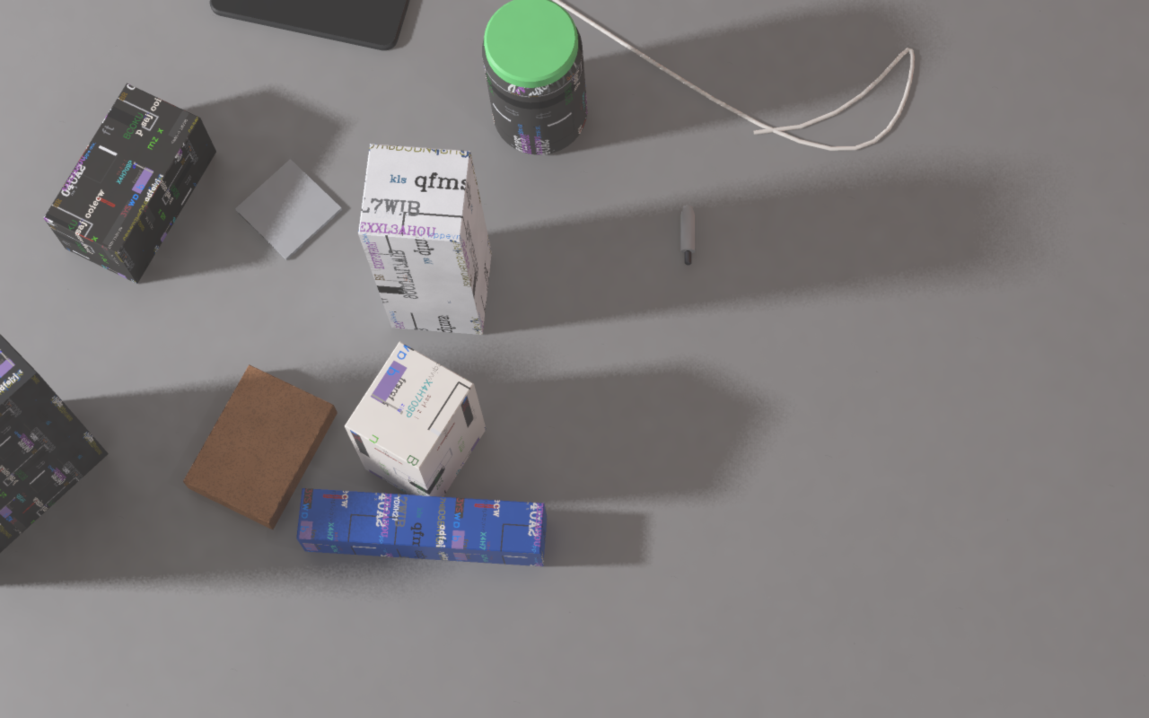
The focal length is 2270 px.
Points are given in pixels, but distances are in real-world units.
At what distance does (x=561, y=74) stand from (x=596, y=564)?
0.373 metres

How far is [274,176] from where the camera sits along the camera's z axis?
72.19 inches

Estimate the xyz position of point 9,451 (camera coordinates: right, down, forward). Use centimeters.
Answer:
(-40.6, 6.7, 162.9)

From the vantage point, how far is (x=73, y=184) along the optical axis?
1.768 m

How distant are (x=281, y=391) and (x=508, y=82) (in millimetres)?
297

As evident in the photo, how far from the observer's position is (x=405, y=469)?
1.666 meters

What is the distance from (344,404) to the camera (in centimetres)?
177.7

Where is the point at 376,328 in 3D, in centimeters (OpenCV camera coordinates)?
(-15.7, -2.4, 179.5)

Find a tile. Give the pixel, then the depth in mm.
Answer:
(288, 209), 1824 mm

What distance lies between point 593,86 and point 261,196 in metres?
0.284

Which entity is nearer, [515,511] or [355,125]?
[515,511]

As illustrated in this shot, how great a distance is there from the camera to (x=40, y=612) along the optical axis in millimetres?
1735

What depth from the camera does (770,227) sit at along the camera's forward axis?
1.809 meters

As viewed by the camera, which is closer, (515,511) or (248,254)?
(515,511)

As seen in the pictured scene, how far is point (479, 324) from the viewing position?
1.765 meters

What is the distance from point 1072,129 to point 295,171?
2.055 ft

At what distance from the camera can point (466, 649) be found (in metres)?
1.714

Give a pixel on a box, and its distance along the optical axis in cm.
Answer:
[416,424], 164.3 cm
